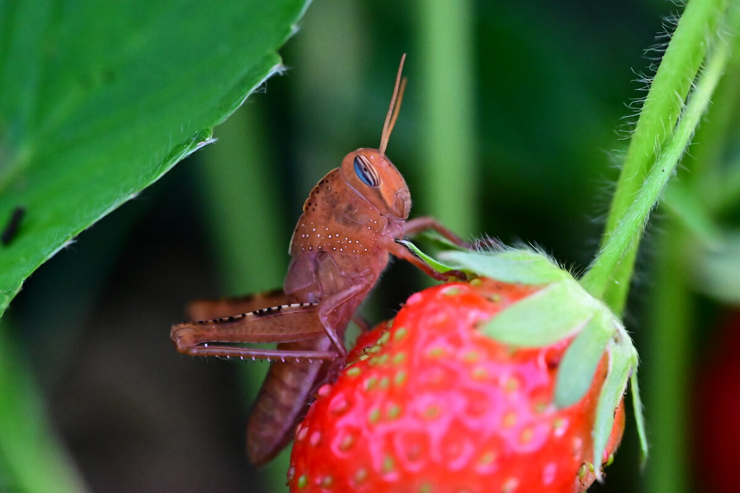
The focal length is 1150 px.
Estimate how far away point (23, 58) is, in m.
0.120
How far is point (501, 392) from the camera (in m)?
0.089
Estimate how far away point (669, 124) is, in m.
0.095
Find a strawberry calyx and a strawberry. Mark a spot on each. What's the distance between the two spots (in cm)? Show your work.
Strawberry calyx: at (556, 326), depth ~ 8.9 cm
Strawberry: at (462, 401), depth ~ 8.9 cm
Offset across the image ~ 0.9 cm
Depth offset = 8.9 - 8.9 = 0.0 cm
Distance = sqrt(offset across the image**2 + depth offset**2) = sqrt(0.9**2 + 0.0**2) = 0.9 cm
